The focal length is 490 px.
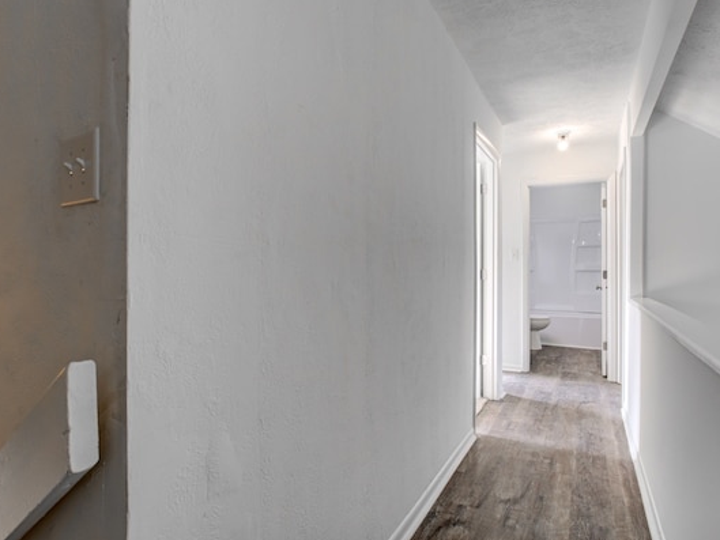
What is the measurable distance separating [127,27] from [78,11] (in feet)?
0.48

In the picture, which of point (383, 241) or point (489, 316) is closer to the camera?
point (383, 241)

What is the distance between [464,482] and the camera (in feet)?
8.23

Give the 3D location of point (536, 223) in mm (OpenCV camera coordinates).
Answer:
(2601, -679, 7237)

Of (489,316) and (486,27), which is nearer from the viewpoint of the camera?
(486,27)

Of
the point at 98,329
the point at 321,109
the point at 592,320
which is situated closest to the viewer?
the point at 98,329

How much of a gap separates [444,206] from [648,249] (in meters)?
1.36

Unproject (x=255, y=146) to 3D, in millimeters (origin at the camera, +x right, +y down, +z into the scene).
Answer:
(-224, -265, 1055)

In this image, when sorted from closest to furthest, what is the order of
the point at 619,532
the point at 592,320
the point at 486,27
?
the point at 619,532
the point at 486,27
the point at 592,320

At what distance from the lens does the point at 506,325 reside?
16.5ft

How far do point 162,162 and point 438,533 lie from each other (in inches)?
72.7

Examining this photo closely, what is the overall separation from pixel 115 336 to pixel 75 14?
0.56m

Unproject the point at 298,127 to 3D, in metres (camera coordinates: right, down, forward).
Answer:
(-0.15, -0.35, 1.22)

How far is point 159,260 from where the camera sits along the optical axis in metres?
0.82

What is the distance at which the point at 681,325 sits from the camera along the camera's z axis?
1536mm

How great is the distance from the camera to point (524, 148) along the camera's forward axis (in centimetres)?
483

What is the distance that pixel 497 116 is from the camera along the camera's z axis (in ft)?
12.6

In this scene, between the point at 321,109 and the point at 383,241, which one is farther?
the point at 383,241

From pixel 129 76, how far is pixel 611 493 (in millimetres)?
2654

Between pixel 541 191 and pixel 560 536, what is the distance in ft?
19.5

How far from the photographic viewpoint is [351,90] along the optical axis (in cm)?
149

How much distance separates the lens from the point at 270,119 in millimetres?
1107

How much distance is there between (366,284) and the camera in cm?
158
